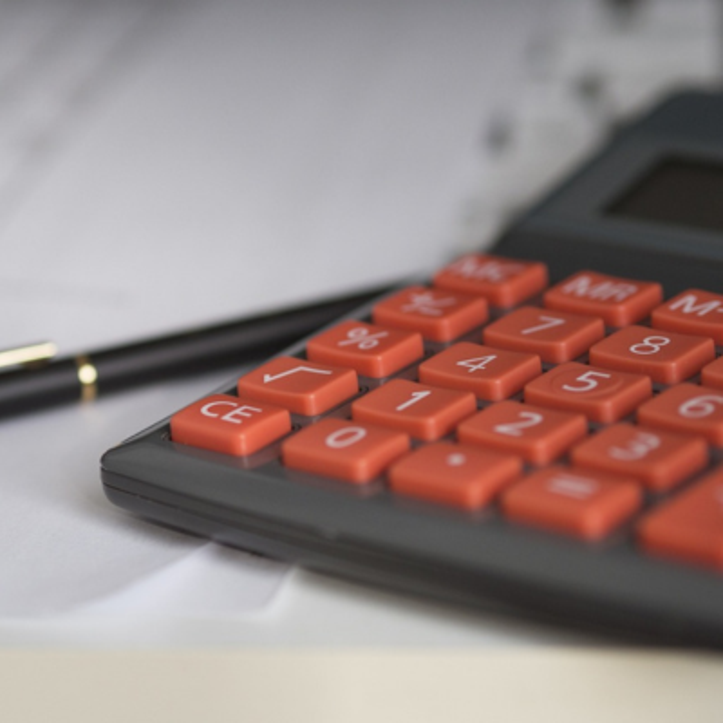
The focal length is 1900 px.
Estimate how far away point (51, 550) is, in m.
0.24
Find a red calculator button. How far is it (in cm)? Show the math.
Position in the image: (573, 501)
Endpoints: (501, 501), (640, 501)
Apparent span = 640 - 501 = 139 px
Real span ~ 1.5 cm
Depth = focal length * real span / apparent span = 1900 * 1.5 / 139 = 20.5 cm
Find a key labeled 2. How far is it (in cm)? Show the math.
Position in the image: (525, 431)
Endpoints: (458, 429), (586, 434)
Apparent span = sqrt((586 - 458)**2 + (434 - 429)**2) = 128 px
Real span ~ 1.5 cm
Depth = focal length * real span / apparent span = 1900 * 1.5 / 128 = 22.3 cm
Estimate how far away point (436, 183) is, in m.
0.36
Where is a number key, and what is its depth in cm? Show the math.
Position in the image: (642, 454)
Endpoints: (573, 450), (707, 460)
Apparent span = sqrt((707 - 573)**2 + (460 - 450)**2) = 134 px
Real span ~ 1.5 cm
Depth = focal length * real span / apparent span = 1900 * 1.5 / 134 = 21.3 cm
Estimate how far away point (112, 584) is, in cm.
22.9
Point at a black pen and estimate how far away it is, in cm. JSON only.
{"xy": [11, 387], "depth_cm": 27.5}
